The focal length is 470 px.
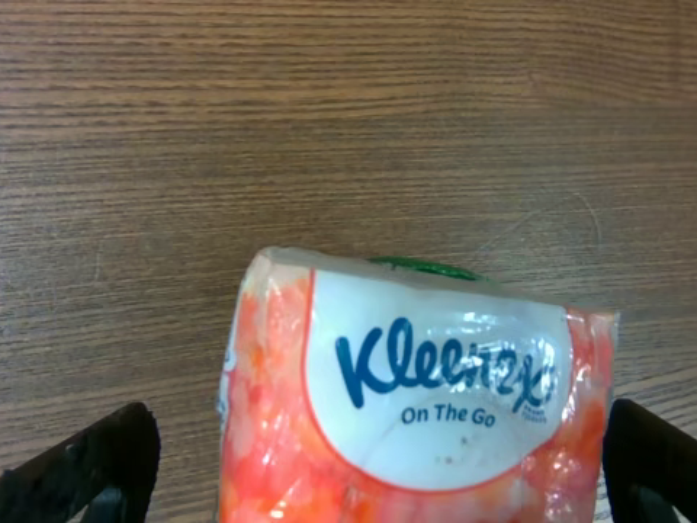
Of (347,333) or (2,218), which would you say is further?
(2,218)

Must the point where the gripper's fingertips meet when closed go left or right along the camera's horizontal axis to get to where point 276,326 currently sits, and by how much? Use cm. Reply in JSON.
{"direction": "left", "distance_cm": 1.7}

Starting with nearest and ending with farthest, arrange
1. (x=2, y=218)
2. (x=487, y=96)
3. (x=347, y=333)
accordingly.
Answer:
(x=347, y=333)
(x=2, y=218)
(x=487, y=96)

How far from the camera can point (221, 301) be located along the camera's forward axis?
162 mm

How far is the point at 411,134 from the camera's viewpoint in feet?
0.57

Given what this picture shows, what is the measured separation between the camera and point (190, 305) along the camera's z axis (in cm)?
16.0

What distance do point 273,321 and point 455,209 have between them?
119 millimetres

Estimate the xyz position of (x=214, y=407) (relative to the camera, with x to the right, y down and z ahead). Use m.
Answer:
(-0.045, 0.049, 0.162)

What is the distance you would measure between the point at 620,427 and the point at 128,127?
0.523 feet

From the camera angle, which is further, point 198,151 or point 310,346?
point 198,151

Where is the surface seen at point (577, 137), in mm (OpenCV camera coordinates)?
(95, -52, 189)

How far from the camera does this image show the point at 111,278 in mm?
155

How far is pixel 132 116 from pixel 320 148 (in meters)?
0.06

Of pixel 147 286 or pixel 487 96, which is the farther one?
pixel 487 96

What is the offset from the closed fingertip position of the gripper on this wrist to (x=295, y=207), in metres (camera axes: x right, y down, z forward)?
(-0.024, -0.053, 0.072)

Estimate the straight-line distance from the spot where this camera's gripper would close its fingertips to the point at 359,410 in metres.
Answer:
0.03

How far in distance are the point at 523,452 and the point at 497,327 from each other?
0.02m

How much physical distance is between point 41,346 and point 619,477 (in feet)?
0.53

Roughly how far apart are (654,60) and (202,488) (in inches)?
9.82

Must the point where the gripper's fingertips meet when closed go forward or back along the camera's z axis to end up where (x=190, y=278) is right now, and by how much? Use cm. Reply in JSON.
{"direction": "forward", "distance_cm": 6.5}

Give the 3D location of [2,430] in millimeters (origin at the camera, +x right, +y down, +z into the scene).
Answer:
(-105, 52, 150)

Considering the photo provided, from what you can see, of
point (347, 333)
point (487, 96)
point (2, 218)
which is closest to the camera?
point (347, 333)

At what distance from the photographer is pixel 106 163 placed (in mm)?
155

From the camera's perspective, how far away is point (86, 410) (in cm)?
15.4

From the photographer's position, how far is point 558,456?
0.253ft

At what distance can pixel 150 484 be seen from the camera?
96 mm

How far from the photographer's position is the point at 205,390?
0.530ft
